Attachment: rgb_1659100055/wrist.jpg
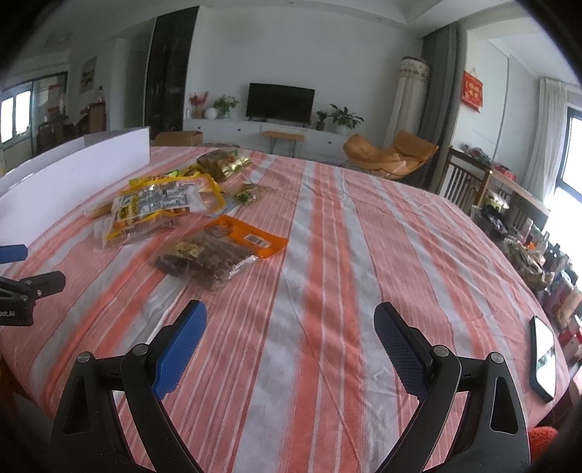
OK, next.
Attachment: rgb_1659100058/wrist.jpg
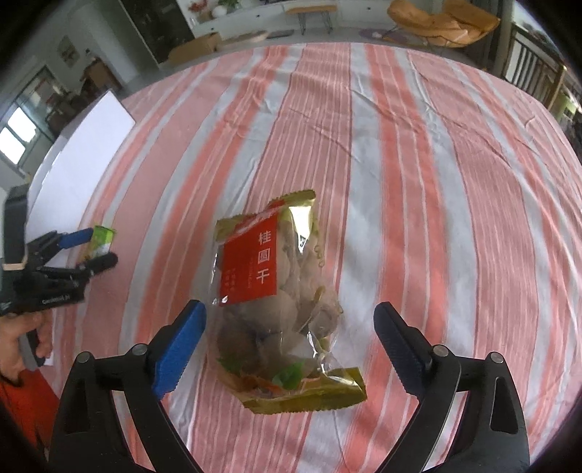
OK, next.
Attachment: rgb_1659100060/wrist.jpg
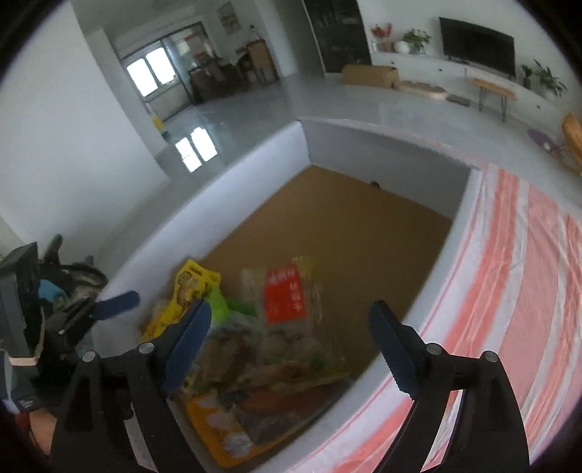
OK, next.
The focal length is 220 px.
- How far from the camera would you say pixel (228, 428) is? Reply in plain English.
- Looking through the camera, pixel (228, 428) is about 0.16 meters away.
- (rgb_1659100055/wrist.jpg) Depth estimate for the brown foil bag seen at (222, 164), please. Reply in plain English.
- The distance between the lens and the brown foil bag seen at (222, 164) is 0.40 meters.
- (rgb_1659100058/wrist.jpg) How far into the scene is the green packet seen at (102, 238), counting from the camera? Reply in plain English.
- Along the camera's viewing axis, the green packet seen at (102, 238) is 0.21 meters out.
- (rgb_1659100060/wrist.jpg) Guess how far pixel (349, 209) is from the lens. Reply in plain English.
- Relative to the camera, pixel (349, 209) sits at a depth of 0.31 meters.
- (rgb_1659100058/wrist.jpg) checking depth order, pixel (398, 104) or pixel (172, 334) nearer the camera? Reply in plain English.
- Out of pixel (398, 104) and pixel (172, 334), closest to the camera is pixel (172, 334).
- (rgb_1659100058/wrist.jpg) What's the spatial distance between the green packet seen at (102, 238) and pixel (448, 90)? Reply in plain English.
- The distance of the green packet seen at (102, 238) from pixel (448, 90) is about 0.51 meters.
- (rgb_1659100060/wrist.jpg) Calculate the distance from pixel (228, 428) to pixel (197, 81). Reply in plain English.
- The real-world distance between pixel (228, 428) and pixel (197, 81) is approximately 5.16 meters.
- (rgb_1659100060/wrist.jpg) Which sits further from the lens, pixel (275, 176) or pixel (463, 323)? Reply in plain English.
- Ranking pixel (463, 323) and pixel (275, 176) by depth, the farther comes out as pixel (275, 176).
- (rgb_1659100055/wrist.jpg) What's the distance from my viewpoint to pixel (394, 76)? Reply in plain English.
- Along the camera's viewing axis, pixel (394, 76) is 2.15 meters out.
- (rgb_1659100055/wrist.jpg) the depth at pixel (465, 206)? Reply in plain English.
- The z-distance from the camera to pixel (465, 206) is 1.62 meters.
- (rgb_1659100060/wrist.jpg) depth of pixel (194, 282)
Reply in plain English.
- The scene depth at pixel (194, 282) is 0.26 meters.
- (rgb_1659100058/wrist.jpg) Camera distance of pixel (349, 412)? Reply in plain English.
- The depth of pixel (349, 412) is 0.11 meters.
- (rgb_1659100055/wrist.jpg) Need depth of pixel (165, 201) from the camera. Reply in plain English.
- The image puts pixel (165, 201) at a depth of 0.23 meters.
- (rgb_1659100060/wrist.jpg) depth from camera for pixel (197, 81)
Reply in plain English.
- Pixel (197, 81) appears at a camera distance of 3.51 meters.
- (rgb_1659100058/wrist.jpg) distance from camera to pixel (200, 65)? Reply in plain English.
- By my estimate, pixel (200, 65) is 0.38 meters from the camera.
